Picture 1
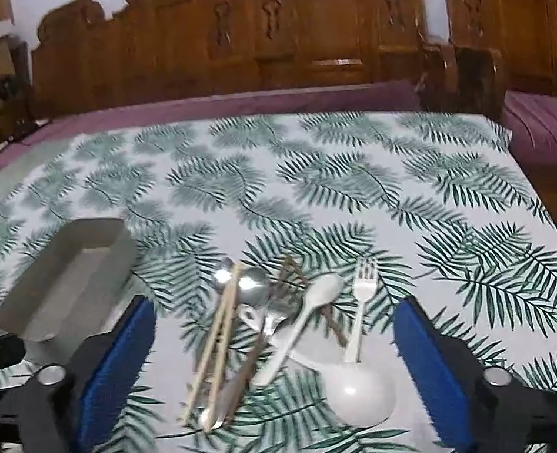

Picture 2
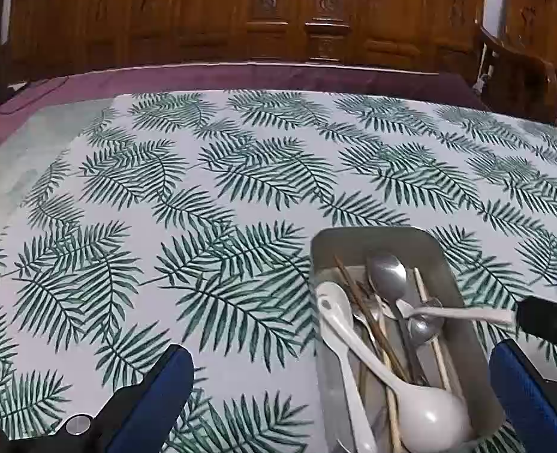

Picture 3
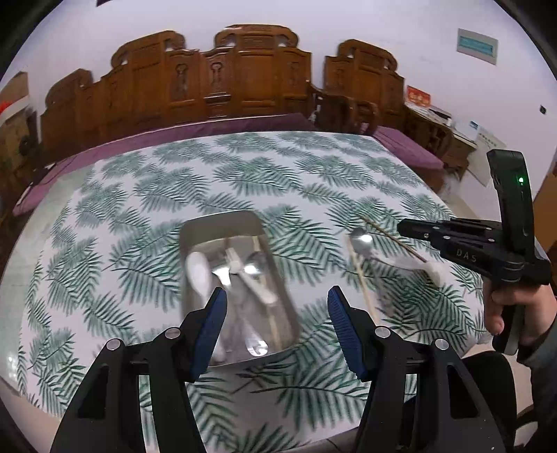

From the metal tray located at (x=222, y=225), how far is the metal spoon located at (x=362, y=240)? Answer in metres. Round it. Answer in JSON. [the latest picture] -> {"result_m": 0.23}
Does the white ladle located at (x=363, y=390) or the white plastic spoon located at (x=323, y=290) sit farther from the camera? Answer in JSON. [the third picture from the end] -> {"result": "white plastic spoon"}
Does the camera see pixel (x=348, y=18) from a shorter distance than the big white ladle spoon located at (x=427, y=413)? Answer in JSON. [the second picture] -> {"result": false}
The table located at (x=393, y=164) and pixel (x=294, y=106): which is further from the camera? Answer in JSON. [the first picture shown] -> {"result": "pixel (x=294, y=106)"}
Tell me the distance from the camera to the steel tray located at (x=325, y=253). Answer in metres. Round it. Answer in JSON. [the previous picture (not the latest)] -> {"result_m": 0.35}
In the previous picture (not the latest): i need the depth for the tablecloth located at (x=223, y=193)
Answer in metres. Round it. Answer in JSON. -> {"result_m": 0.47}
